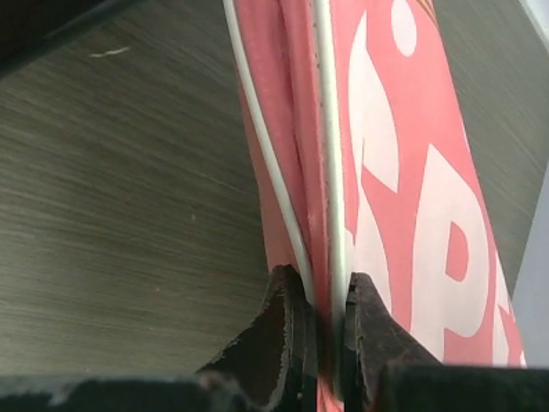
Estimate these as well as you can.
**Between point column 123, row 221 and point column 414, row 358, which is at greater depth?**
Point column 123, row 221.

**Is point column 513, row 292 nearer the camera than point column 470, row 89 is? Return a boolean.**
False

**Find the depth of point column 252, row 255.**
40.8 centimeters.

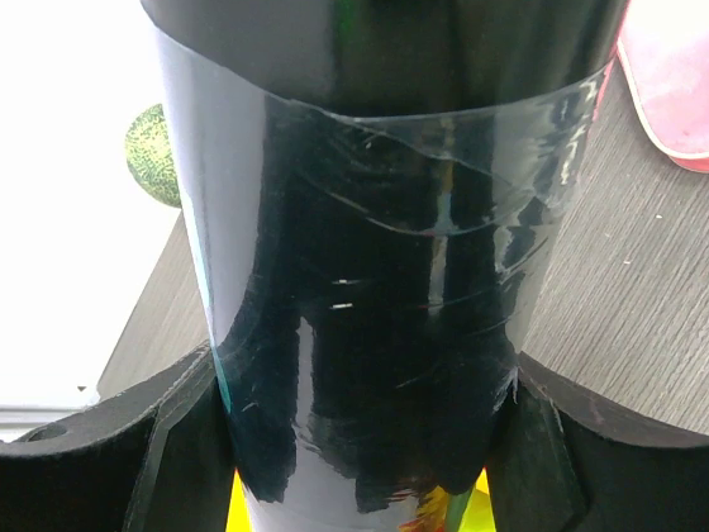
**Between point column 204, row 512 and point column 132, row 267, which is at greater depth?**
Point column 132, row 267.

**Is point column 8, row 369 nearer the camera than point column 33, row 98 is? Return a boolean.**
False

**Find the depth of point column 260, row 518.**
12.0 centimeters.

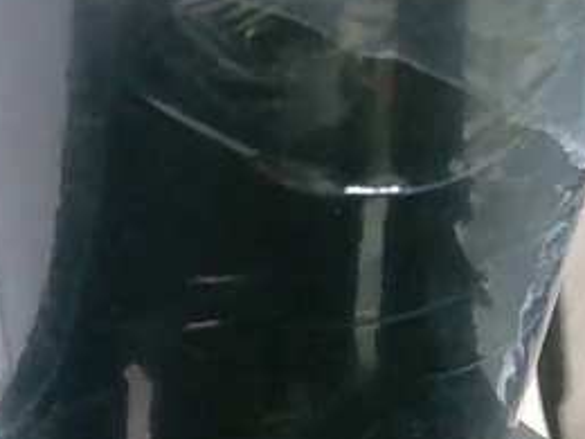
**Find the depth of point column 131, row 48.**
6.3 centimeters.

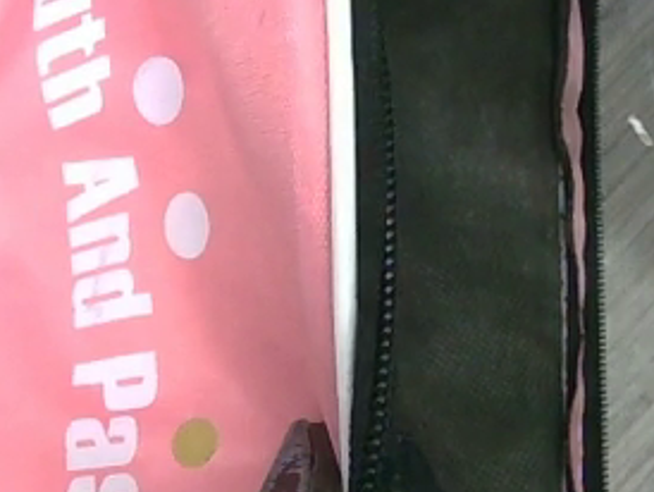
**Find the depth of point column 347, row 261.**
13.2 centimeters.

